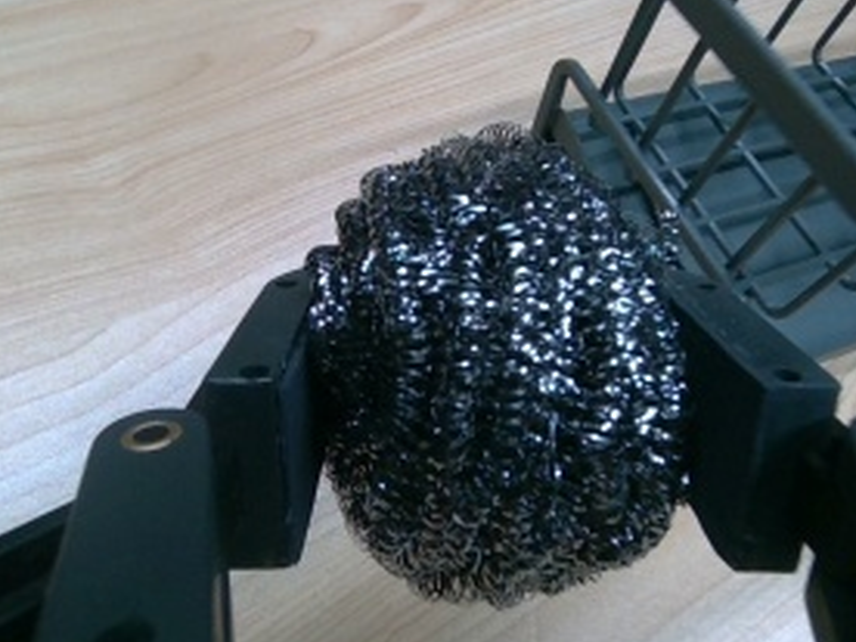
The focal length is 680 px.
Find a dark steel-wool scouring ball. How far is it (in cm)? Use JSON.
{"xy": [497, 348], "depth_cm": 7.2}
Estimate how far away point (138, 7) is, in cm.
25.8
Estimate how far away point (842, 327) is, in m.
0.206
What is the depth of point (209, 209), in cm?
21.4
